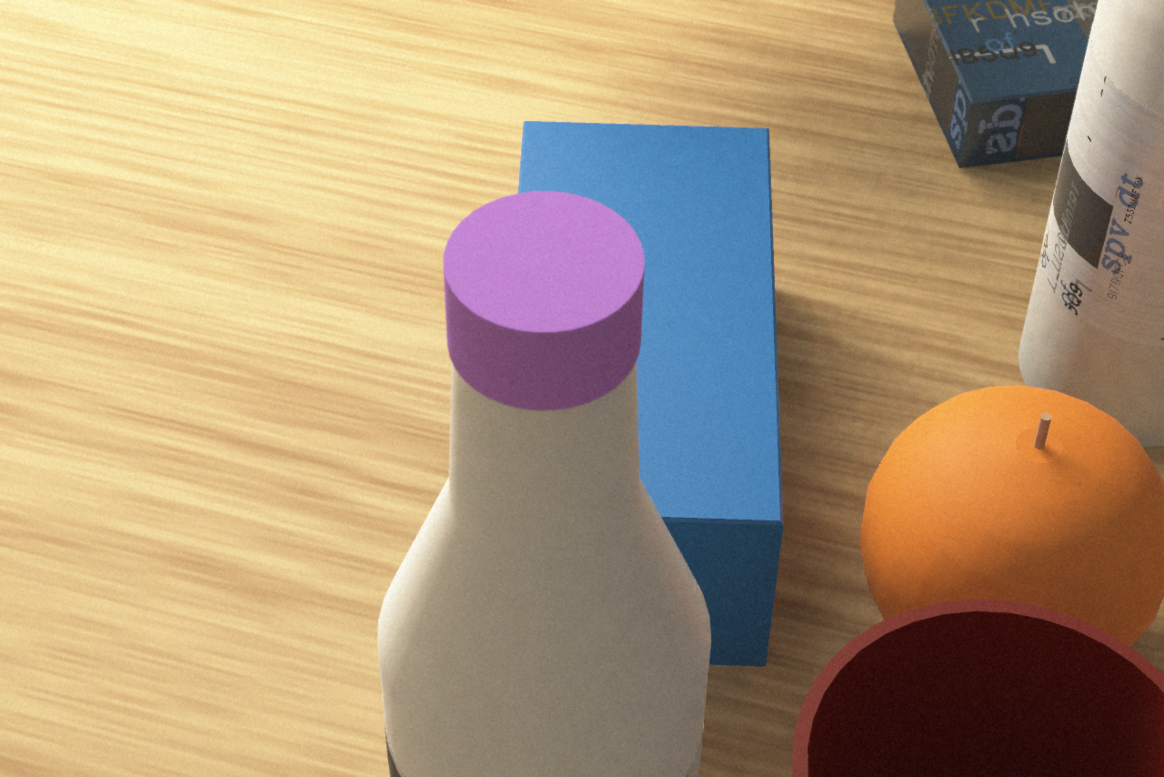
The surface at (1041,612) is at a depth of eighteen inches.
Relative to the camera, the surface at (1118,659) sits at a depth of eighteen inches.
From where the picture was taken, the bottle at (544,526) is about fourteen inches away.
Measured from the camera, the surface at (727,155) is twenty-four inches away.
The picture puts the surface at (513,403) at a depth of thirteen inches.
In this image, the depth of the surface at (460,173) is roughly twenty-seven inches.
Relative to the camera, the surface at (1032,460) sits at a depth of twenty inches.
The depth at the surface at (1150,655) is twenty-two inches.
